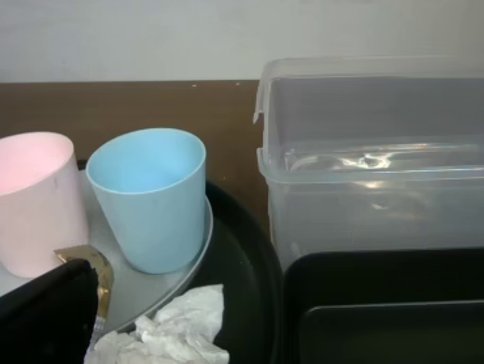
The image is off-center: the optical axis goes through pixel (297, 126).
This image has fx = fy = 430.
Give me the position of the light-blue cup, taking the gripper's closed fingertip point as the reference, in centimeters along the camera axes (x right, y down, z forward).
(-11.3, -0.4, 22.5)
